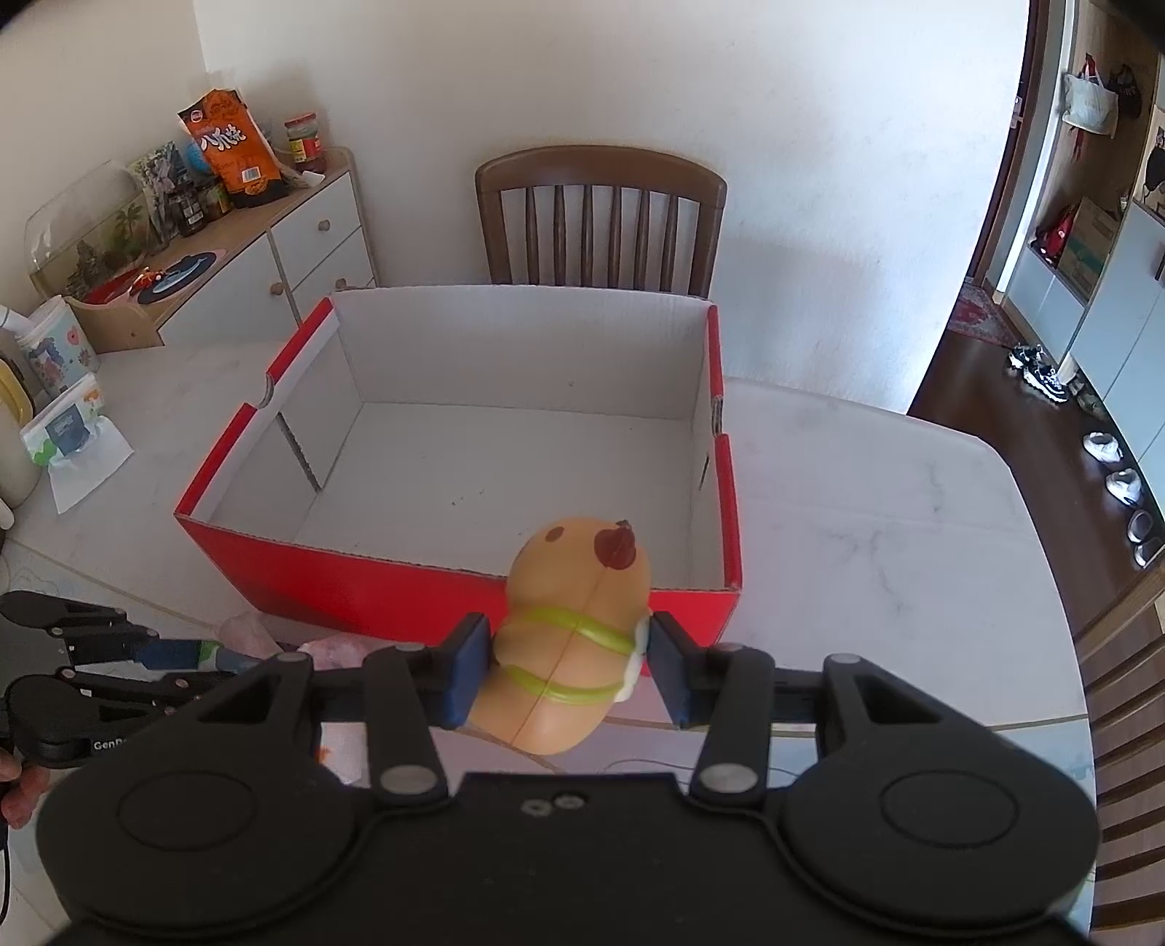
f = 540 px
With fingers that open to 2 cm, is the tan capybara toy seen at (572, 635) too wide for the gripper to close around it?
Yep.
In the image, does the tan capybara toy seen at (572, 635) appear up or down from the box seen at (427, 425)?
down
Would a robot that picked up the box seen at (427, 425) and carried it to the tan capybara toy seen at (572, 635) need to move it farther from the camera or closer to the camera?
closer
